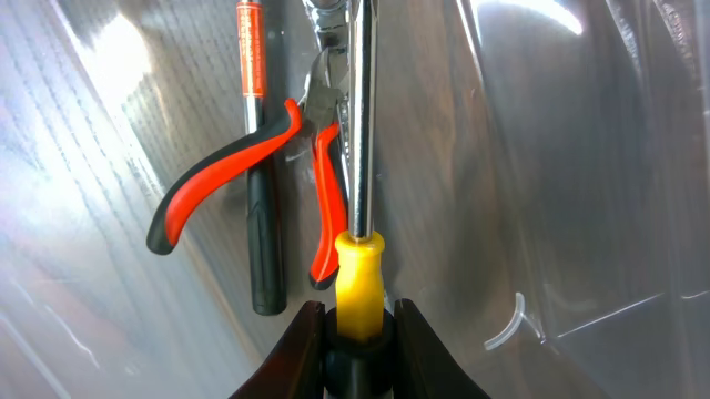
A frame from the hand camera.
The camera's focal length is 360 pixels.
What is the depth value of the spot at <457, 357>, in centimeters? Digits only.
21.1

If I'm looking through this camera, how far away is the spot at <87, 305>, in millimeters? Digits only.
190

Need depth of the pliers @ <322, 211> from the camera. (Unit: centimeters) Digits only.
16.6

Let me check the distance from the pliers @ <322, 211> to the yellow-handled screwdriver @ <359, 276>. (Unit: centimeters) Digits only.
8.8

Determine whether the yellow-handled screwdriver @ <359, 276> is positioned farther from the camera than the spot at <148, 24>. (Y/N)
N

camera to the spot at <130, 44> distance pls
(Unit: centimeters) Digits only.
15.4

